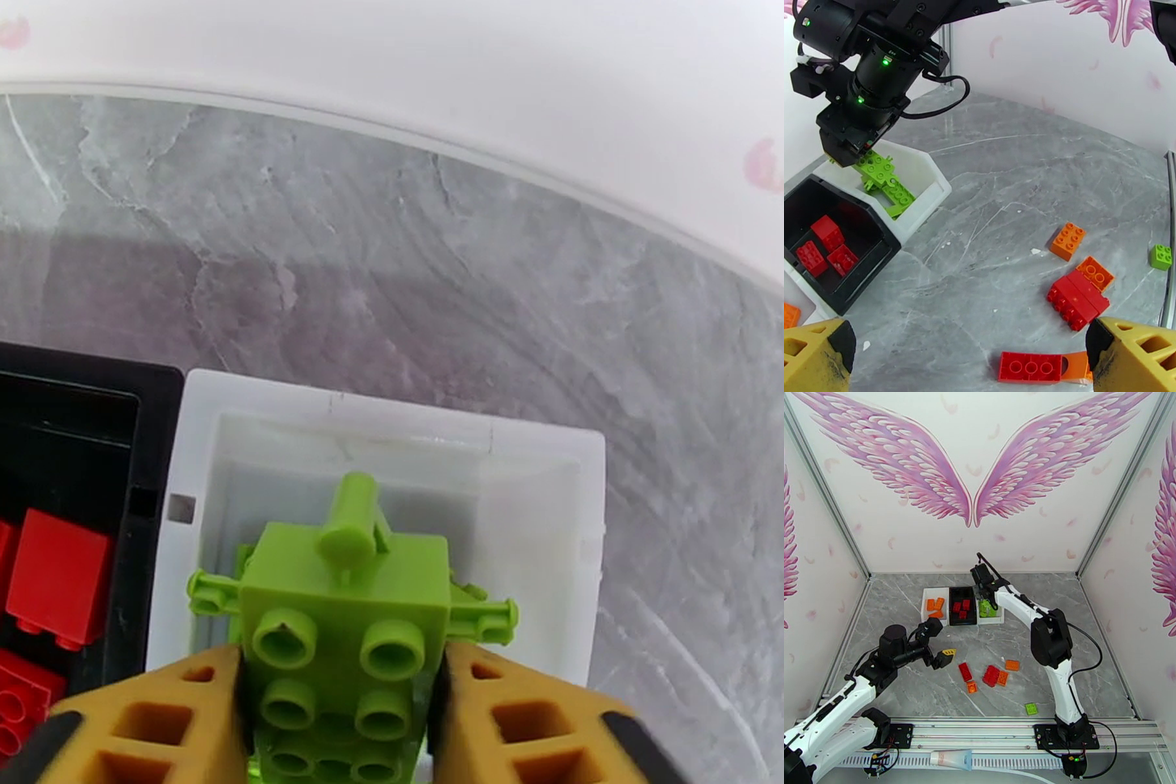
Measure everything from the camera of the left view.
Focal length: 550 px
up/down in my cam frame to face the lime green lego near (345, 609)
up
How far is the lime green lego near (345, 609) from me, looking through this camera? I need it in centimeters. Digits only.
7.3
